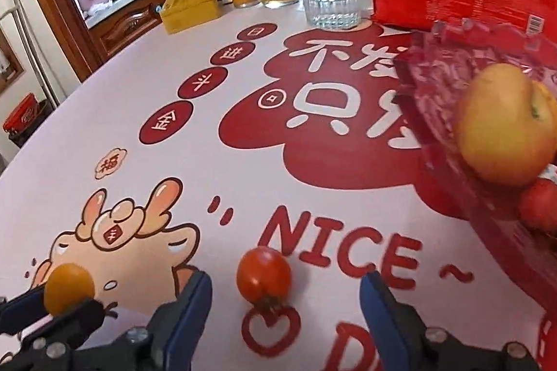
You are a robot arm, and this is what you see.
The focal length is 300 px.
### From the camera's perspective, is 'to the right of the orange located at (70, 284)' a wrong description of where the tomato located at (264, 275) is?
No.

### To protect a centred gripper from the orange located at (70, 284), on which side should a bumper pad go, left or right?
Left.

